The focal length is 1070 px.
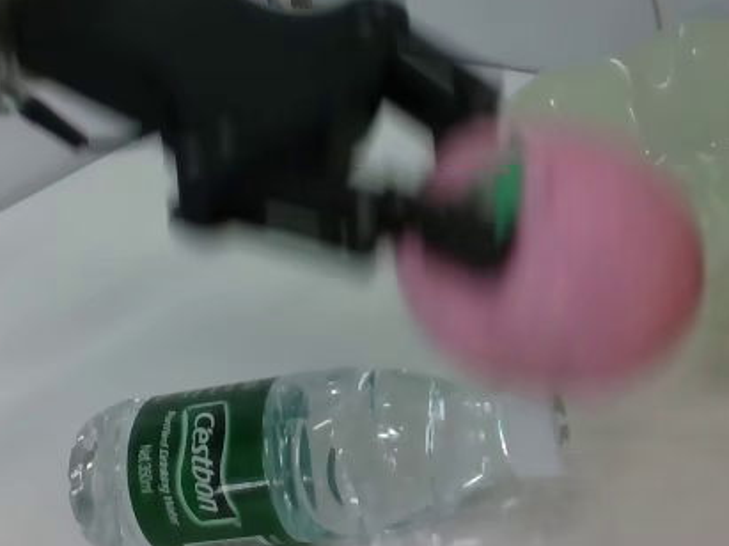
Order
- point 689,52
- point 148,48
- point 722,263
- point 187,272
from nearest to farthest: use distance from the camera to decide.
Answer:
point 148,48, point 722,263, point 689,52, point 187,272

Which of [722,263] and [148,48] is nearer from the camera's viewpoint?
[148,48]

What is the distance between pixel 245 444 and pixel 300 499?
2.7 centimetres

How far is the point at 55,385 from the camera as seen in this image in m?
0.569

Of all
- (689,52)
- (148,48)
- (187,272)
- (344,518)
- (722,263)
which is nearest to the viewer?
(148,48)

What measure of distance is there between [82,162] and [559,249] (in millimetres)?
674

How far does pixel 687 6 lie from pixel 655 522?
32.6 cm

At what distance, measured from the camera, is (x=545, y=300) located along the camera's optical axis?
0.898ft

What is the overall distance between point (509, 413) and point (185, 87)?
0.155m

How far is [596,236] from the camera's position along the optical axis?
274 mm

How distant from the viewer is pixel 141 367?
21.92 inches

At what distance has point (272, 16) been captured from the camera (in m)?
0.307

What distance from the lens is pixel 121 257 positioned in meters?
0.690

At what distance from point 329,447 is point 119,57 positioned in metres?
0.151

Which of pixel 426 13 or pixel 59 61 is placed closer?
pixel 59 61

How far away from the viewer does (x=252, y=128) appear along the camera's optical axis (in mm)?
288

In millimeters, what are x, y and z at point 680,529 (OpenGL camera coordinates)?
(100, -82, -355)

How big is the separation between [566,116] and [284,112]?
11.43 inches

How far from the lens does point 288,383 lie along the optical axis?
0.390 meters

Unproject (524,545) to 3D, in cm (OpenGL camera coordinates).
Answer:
(5.3, -9.1, -36.9)

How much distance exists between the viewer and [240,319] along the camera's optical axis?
22.31 inches

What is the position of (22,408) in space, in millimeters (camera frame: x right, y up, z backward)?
(-180, -72, -560)

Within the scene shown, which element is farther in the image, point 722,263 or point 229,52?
point 722,263
